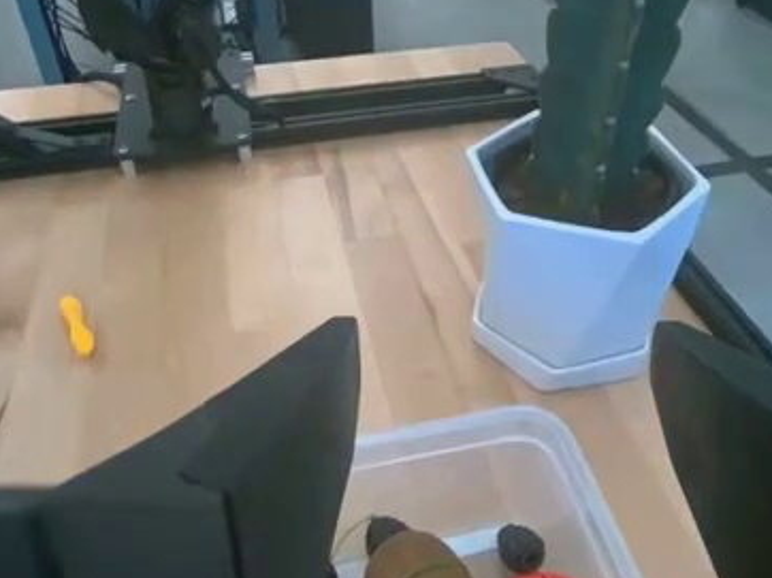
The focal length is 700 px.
- wrist cam up-down from the gripper's centerline to the dark berry (cm; use signs: + is up): -20.9
- forward reach from the fingertips to the dark berry (cm): 18.1
- lateral correction for the dark berry: right
